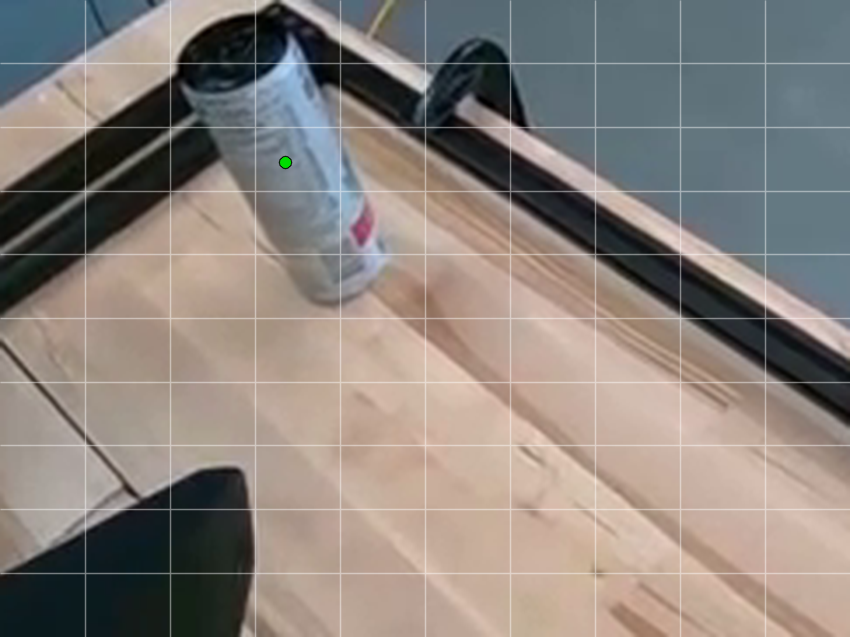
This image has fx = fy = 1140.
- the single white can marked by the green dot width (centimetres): 5.6
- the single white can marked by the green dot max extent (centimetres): 16.2
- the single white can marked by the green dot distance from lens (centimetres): 55.2
